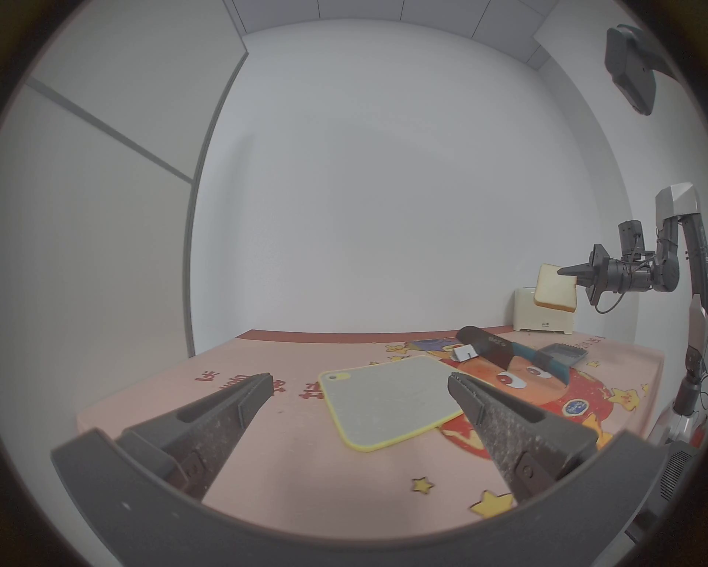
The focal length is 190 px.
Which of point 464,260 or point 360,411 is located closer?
point 360,411

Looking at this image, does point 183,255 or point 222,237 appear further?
point 222,237

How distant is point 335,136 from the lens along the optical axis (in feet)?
2.142

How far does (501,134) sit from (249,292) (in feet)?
4.484

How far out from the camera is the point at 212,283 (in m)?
0.642

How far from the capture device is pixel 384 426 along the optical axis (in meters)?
0.199

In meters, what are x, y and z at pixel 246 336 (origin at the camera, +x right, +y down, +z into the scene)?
(-0.344, 0.169, 0.552)

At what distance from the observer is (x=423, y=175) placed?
0.661 m

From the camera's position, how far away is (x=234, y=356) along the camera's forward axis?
1.294 ft

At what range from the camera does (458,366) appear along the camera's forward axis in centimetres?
35.7

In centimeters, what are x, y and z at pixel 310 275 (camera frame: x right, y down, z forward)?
(-15.2, -2.7, 65.0)

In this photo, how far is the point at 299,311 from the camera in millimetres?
649

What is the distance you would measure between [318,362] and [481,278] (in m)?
0.653

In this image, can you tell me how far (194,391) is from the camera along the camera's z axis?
8.99 inches

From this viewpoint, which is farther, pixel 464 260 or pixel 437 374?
pixel 464 260

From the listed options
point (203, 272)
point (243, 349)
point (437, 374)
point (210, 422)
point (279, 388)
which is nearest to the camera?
point (210, 422)

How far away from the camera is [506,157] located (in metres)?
0.669

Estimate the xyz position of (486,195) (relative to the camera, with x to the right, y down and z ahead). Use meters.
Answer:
(0.548, -0.365, 0.666)

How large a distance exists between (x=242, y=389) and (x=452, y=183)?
858mm

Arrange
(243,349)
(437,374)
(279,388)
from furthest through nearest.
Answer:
(243,349)
(437,374)
(279,388)

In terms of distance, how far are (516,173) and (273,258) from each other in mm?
1136

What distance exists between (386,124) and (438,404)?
937 millimetres

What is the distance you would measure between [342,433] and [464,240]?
0.722m
